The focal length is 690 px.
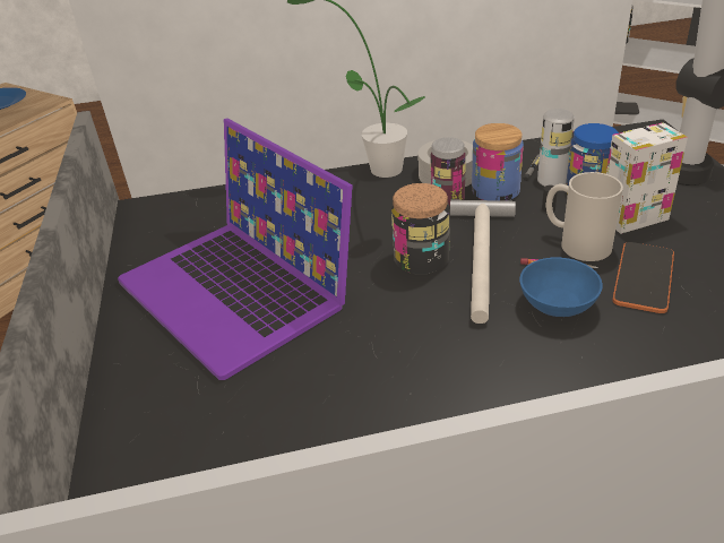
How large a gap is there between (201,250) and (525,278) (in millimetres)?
519

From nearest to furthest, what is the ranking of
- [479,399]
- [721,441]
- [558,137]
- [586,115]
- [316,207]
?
1. [721,441]
2. [479,399]
3. [316,207]
4. [558,137]
5. [586,115]

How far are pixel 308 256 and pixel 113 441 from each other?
363mm

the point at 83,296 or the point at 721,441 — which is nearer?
the point at 721,441

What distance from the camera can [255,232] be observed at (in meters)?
1.13

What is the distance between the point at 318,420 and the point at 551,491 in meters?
0.30

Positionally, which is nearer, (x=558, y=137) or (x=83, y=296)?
(x=83, y=296)

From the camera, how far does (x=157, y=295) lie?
1.05 m

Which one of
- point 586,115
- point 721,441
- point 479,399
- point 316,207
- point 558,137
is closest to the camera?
point 721,441

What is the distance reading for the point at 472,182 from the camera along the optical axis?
1.23 metres

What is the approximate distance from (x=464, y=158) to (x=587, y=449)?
632 millimetres

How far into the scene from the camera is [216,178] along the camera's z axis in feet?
5.13

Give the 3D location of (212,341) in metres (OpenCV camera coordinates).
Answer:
(-0.205, 0.095, 0.965)

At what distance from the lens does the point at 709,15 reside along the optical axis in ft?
3.46

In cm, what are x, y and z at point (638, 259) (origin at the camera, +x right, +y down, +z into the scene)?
(42.5, -1.8, 104.4)

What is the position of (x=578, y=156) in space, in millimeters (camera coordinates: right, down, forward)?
(365, -194, 1151)

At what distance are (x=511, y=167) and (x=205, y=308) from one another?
55.5 cm

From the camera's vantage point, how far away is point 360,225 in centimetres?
119.0

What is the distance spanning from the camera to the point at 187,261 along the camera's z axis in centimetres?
111.8

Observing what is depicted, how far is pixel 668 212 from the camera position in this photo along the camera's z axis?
3.690 feet

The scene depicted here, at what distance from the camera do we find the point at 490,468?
2.102 ft

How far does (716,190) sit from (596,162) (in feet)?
0.81
